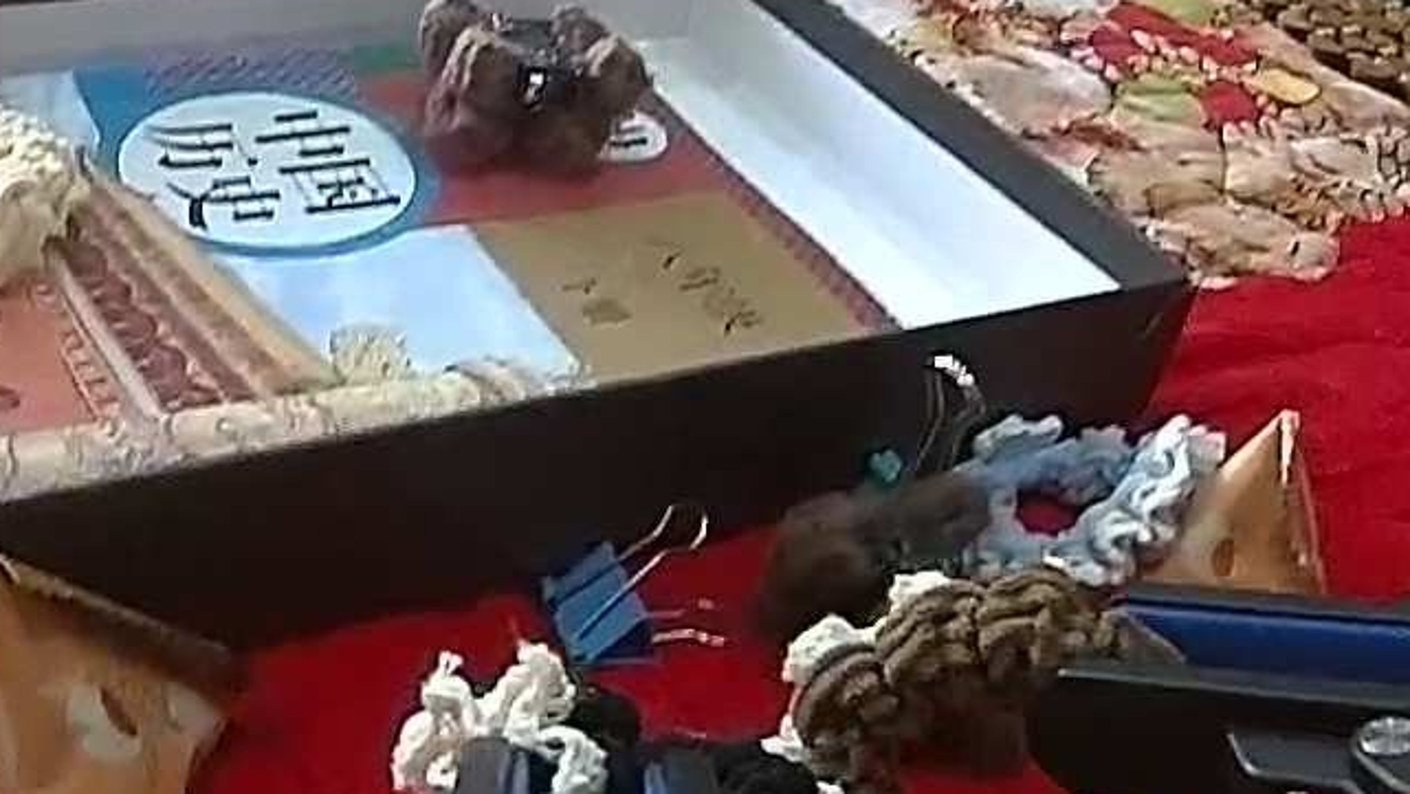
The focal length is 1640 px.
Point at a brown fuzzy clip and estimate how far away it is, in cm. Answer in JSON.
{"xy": [531, 71], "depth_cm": 39.7}
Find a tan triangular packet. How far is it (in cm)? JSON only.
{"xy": [60, 729], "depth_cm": 21.4}
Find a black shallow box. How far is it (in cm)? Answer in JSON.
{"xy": [1041, 355], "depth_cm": 33.5}
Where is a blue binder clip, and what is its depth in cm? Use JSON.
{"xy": [610, 590], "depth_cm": 29.0}
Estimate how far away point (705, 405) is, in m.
0.29
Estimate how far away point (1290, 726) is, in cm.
17.7
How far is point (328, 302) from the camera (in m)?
0.35
